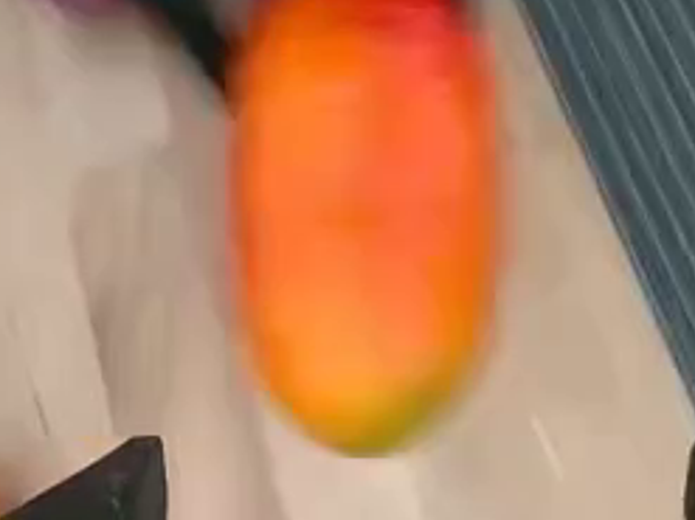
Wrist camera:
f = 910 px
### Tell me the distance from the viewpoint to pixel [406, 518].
0.271 meters

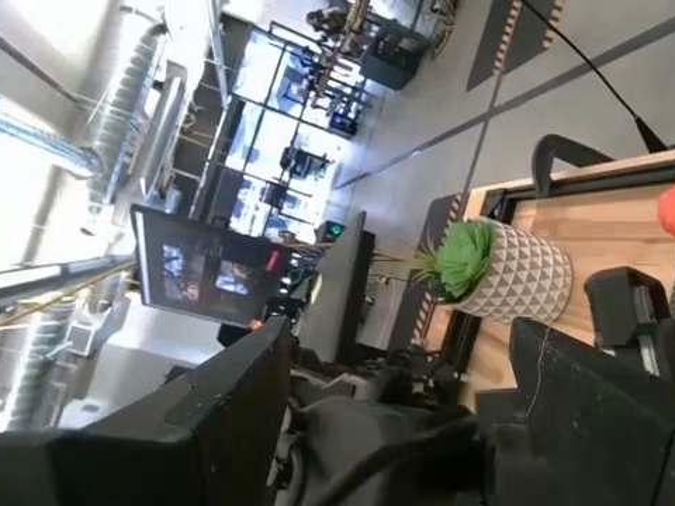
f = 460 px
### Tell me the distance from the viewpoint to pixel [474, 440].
0.228 meters

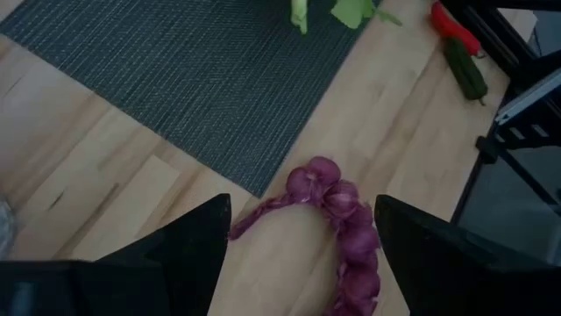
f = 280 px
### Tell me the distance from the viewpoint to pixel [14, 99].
0.309 meters

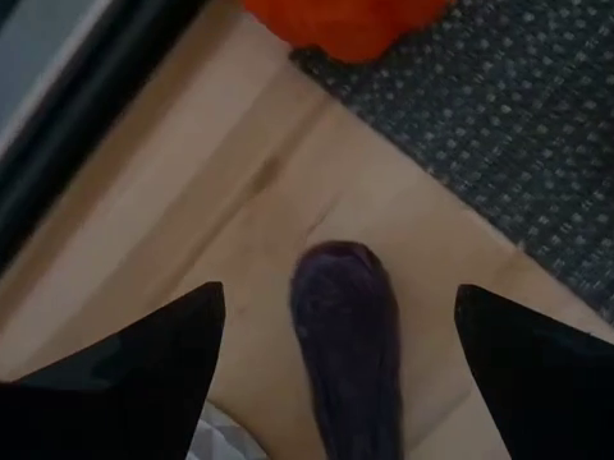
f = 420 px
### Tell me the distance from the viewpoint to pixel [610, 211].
0.141 meters

